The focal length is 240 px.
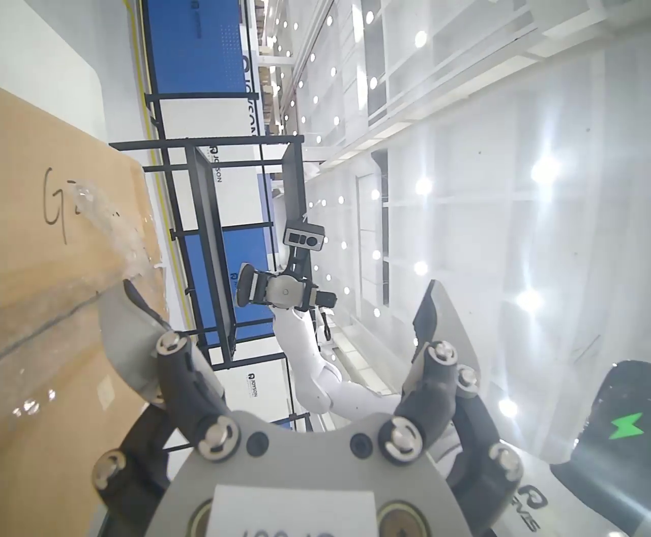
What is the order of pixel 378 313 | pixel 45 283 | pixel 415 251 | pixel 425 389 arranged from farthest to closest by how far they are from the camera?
pixel 378 313
pixel 415 251
pixel 45 283
pixel 425 389

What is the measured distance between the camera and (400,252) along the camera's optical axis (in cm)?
511.4

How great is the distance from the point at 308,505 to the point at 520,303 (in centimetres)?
493.4

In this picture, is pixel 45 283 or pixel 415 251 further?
pixel 415 251

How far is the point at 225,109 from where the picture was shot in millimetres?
2573

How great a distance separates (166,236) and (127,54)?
172.0 cm

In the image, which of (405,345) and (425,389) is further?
(405,345)

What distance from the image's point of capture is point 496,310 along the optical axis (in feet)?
13.19

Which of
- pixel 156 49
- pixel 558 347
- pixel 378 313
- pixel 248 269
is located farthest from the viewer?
pixel 378 313

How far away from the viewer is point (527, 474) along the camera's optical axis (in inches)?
11.92

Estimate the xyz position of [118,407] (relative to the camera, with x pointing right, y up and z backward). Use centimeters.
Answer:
(-14.9, -10.4, -17.9)

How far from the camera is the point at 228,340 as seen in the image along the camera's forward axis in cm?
91.1

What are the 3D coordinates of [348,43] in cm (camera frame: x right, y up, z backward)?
(69.4, 422.2, -426.8)

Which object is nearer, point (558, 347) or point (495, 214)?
point (558, 347)

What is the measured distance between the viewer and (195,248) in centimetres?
281.1

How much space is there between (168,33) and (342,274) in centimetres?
539.6

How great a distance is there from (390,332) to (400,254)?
186.3 centimetres

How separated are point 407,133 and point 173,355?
5475mm

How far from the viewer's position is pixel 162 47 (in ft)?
7.55

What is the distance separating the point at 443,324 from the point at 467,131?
519.7cm

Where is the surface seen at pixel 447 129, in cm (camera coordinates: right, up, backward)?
(237.7, 249.6, -411.4)

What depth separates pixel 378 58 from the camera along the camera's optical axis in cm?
415.3

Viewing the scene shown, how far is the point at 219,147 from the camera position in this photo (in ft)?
8.56
